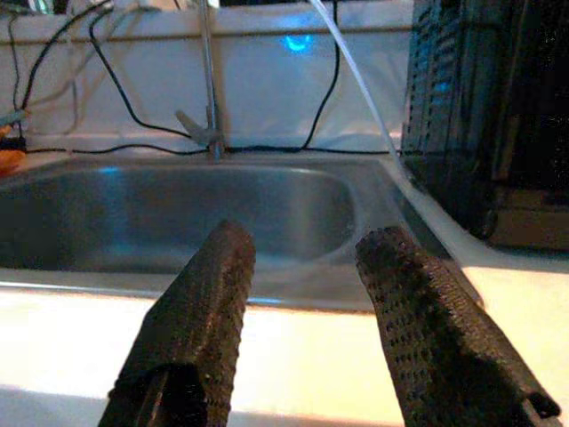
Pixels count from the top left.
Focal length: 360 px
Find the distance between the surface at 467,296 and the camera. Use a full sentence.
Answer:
The estimated depth of the surface at 467,296 from the camera is 6.9 centimetres.
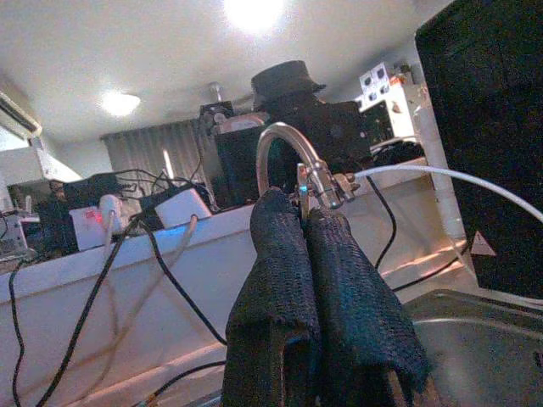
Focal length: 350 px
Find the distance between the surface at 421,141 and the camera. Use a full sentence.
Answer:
The estimated depth of the surface at 421,141 from the camera is 59.1 centimetres.
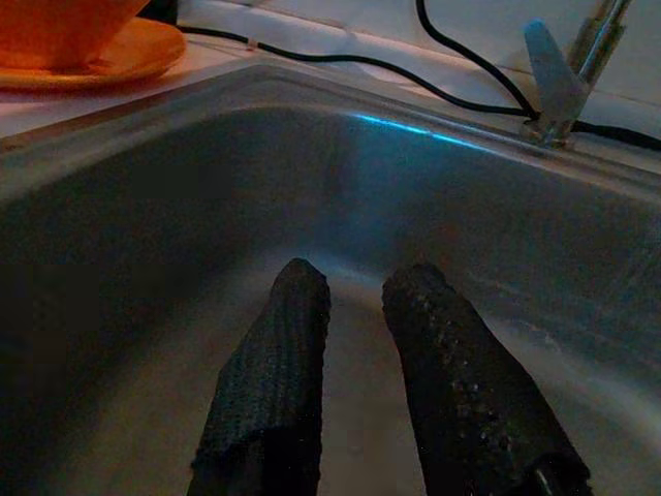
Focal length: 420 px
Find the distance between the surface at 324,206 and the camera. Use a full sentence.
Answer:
The estimated depth of the surface at 324,206 from the camera is 34.3 centimetres.
